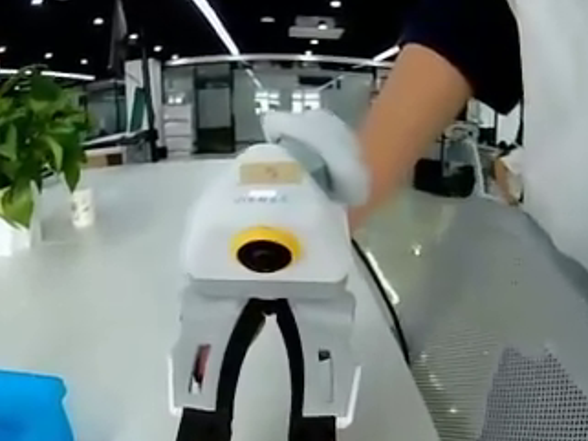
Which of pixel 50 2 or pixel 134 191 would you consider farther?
pixel 50 2

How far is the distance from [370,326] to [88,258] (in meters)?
0.440

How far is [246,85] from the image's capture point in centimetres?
540.5

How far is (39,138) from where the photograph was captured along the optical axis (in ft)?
1.758

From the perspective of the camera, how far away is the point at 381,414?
0.265m

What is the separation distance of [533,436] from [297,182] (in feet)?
0.761

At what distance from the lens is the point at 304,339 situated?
17.9 cm

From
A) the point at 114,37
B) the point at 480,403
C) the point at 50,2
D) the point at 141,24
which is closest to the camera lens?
the point at 480,403

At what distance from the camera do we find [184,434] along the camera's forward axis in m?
0.149

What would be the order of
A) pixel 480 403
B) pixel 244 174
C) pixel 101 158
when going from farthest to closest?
pixel 101 158, pixel 480 403, pixel 244 174

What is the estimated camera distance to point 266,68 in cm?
540.4

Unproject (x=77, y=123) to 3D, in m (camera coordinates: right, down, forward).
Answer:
(-0.366, -0.189, 0.595)

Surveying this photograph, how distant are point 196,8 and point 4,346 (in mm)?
5086

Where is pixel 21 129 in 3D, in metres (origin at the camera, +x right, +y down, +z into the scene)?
(-0.416, -0.170, 0.494)

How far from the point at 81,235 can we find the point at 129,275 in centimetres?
25.7

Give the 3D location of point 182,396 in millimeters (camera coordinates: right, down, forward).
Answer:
(-51, 81, 161)

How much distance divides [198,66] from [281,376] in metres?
5.601

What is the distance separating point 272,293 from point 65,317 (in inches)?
12.52

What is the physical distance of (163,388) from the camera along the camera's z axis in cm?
27.6

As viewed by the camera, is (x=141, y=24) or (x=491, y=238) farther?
(x=141, y=24)

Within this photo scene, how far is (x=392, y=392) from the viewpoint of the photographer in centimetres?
29.0

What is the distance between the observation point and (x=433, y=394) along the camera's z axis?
30.7 cm

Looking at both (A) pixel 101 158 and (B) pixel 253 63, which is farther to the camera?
(B) pixel 253 63
